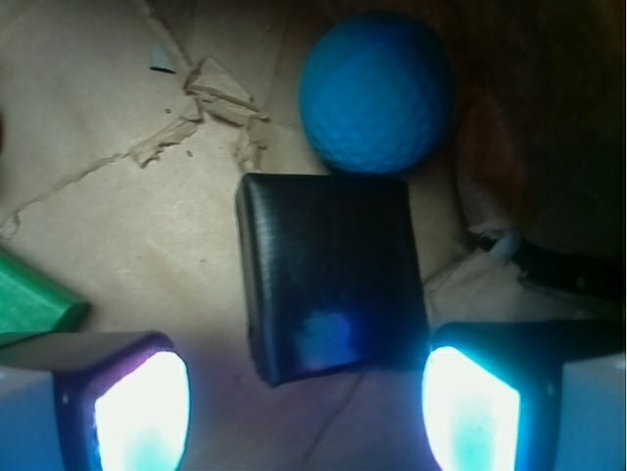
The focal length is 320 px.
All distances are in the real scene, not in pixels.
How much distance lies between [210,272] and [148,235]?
22 mm

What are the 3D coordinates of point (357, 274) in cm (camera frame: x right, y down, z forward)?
(1.5, 0.9, 8.3)

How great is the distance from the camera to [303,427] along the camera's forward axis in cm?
10.0

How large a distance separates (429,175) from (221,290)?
77 millimetres

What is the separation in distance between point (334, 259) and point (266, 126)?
0.165ft

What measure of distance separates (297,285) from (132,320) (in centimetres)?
5.3

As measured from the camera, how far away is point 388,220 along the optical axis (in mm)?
87

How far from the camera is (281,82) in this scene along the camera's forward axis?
0.346 feet

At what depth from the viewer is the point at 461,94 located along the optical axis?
0.334ft

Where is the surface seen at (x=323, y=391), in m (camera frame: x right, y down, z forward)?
(0.008, 0.048, 0.101)

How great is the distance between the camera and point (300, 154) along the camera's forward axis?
105 millimetres

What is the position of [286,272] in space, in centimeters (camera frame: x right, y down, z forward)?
(-0.3, 0.8, 8.0)

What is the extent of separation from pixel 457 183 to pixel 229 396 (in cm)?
10.0

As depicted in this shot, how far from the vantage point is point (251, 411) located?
98 millimetres

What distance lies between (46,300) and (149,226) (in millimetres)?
34

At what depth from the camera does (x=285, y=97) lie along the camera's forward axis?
0.105 m

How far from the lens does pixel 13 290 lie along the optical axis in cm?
8.1

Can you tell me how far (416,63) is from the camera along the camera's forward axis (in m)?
0.078
